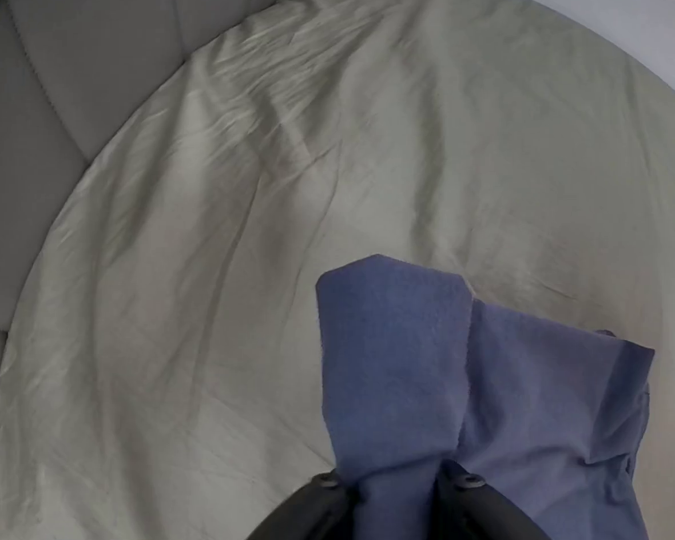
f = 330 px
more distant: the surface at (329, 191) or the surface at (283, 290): surface at (329, 191)
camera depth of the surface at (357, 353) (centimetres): 10.1
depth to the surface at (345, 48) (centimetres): 30.7
